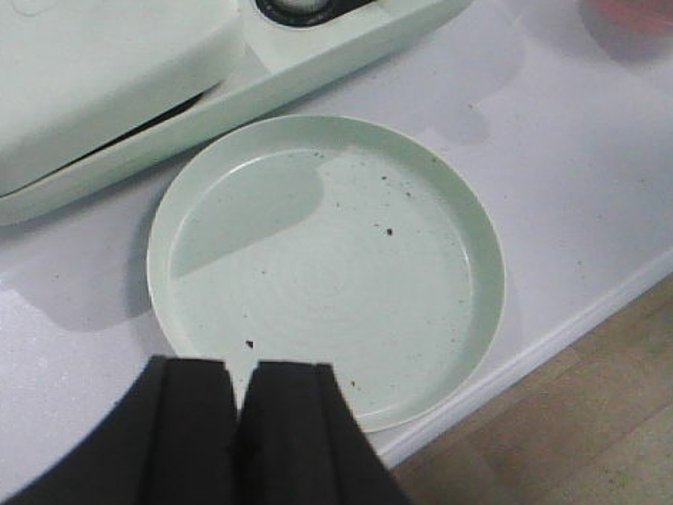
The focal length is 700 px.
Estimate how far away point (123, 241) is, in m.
0.389
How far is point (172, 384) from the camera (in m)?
0.106
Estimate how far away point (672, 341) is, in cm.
118.2
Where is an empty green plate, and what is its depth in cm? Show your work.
Location: (327, 262)
Edges: (156, 214), (501, 316)
Size in pixels = √((501 − 156)² + (316 − 214)²) = 360 px
Real size ≈ 18.5 cm
Distance = focal length × real size / size in pixels = 700 × 18.5 / 360 = 36.0 cm
